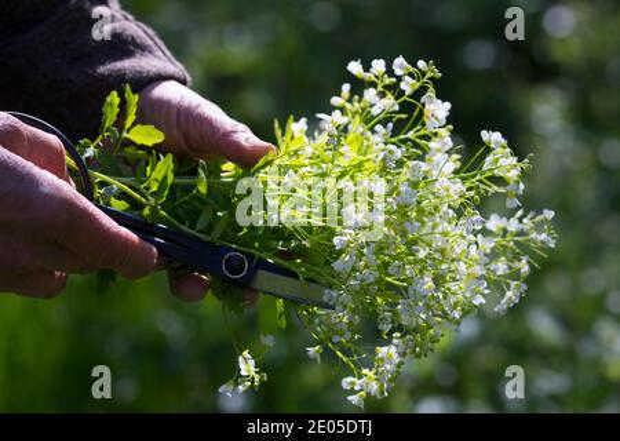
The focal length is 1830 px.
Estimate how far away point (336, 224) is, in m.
0.86
